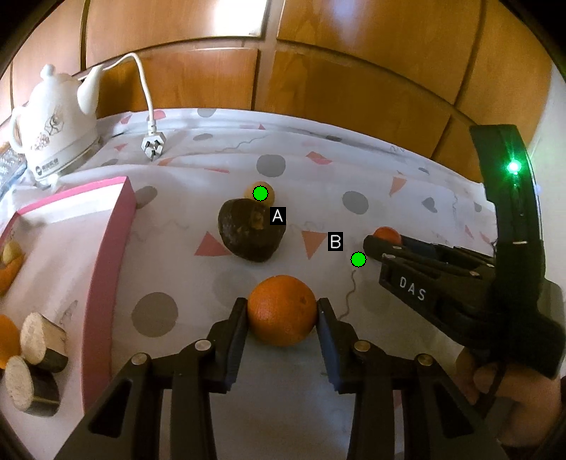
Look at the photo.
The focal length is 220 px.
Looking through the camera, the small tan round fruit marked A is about 17.9 centimeters away.
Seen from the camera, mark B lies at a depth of 17.6 centimeters.
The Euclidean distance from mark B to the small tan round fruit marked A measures 10.0 centimeters.
